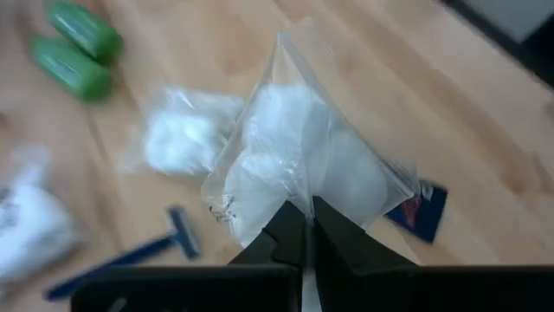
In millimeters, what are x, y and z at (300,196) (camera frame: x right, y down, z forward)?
(8, 13, 100)

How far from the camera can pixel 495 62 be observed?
0.25 meters

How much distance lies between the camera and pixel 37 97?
280mm

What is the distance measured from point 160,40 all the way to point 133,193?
6.66 inches

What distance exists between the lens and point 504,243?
192mm

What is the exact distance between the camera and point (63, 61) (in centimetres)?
25.9

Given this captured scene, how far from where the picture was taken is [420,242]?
196 millimetres

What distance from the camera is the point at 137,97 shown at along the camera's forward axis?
0.27 metres

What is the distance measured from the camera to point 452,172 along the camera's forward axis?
21.4 centimetres

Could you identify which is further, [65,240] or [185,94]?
[185,94]

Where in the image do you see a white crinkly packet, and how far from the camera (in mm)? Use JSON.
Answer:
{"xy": [299, 160], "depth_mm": 108}

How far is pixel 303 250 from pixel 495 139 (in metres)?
0.22

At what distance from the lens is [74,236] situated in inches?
8.36

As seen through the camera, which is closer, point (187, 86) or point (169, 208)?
point (169, 208)

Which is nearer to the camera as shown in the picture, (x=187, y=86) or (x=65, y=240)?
(x=65, y=240)

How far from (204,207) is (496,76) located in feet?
0.89

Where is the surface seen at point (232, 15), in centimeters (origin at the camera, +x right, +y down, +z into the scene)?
(-5.1, -15.5, 30.0)

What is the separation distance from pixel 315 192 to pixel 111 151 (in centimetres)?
21.5
